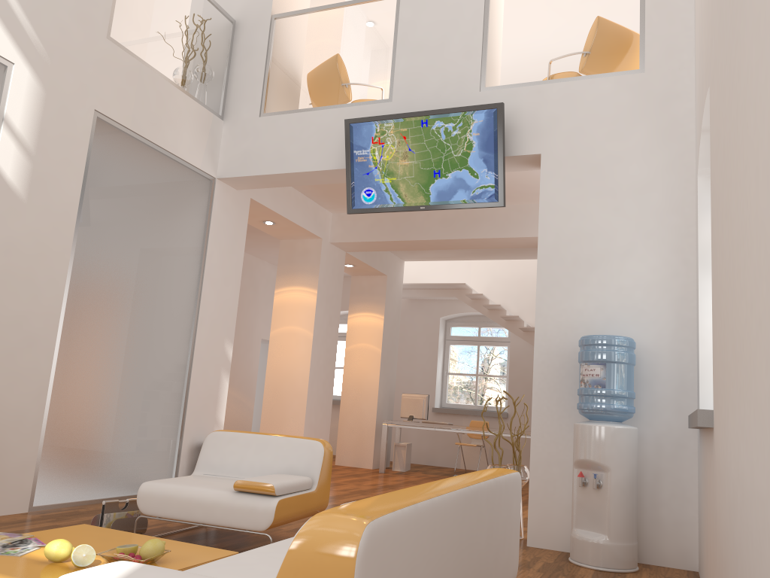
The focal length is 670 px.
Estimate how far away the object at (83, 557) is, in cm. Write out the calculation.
Opposite edges: (71, 555), (96, 555)
Actual size ~ 10.3 cm
Size in the image = 96 - 71 = 25 px
Depth = focal length * actual size / size in the image = 670 * 10.3 / 25 = 276.0 cm
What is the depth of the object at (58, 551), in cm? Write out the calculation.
Opposite edges: (43, 550), (72, 550)
Actual size ~ 12.1 cm
Size in the image = 72 - 43 = 29 px
Depth = focal length * actual size / size in the image = 670 * 12.1 / 29 = 279.6 cm
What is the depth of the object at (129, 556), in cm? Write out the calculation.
Opposite edges: (97, 554), (161, 556)
Actual size ~ 27.6 cm
Size in the image = sqrt((161 - 97)**2 + (556 - 554)**2) = 64 px
Depth = focal length * actual size / size in the image = 670 * 27.6 / 64 = 288.9 cm
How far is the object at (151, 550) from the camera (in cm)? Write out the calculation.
Opposite edges: (139, 550), (165, 549)
Actual size ~ 11.4 cm
Size in the image = sqrt((165 - 139)**2 + (550 - 549)**2) = 26 px
Depth = focal length * actual size / size in the image = 670 * 11.4 / 26 = 293.8 cm
